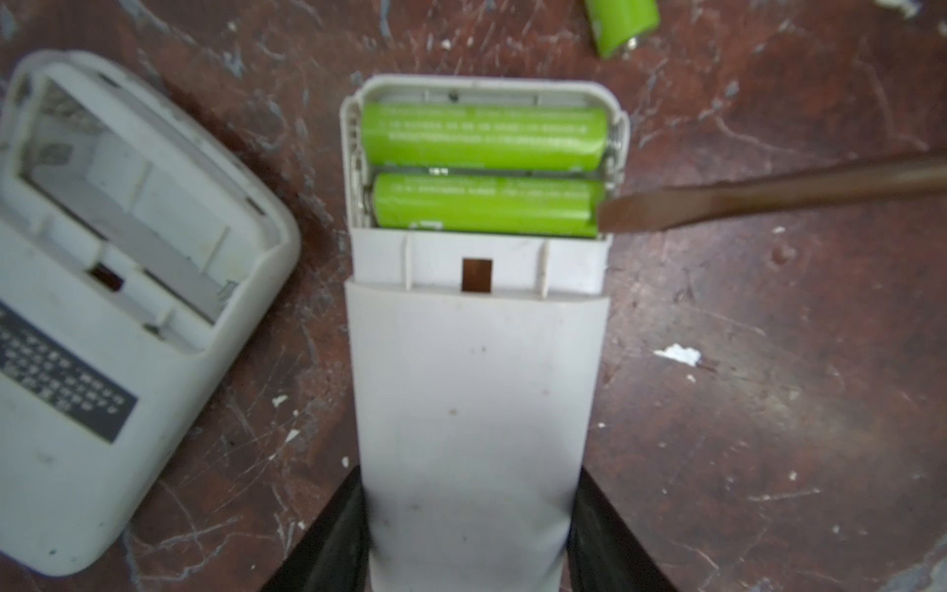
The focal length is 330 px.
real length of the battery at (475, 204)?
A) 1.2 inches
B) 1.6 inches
B) 1.6 inches
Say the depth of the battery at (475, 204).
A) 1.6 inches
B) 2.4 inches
B) 2.4 inches
